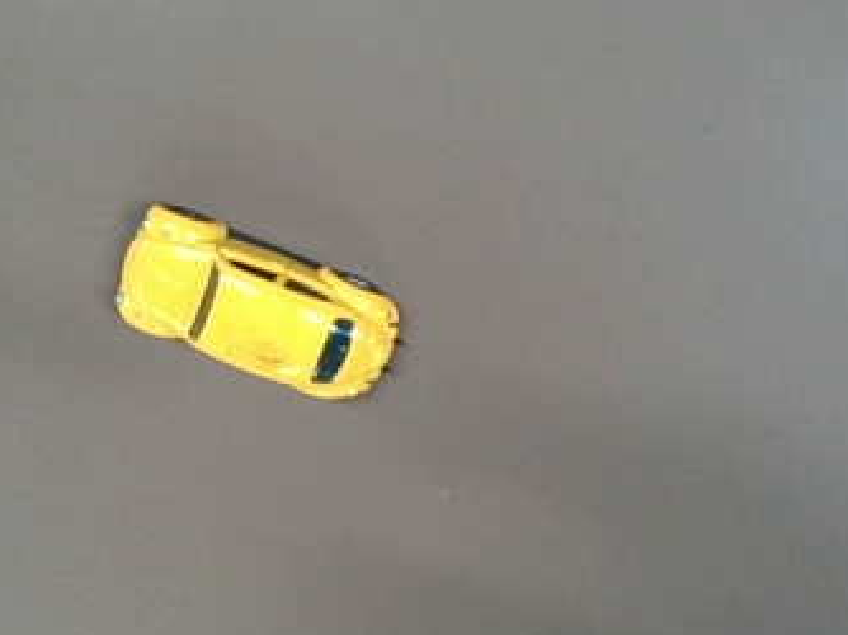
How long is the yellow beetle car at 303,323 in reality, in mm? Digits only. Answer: 106
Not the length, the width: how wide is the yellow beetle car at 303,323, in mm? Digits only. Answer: 50
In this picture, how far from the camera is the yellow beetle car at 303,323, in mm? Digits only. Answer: 353
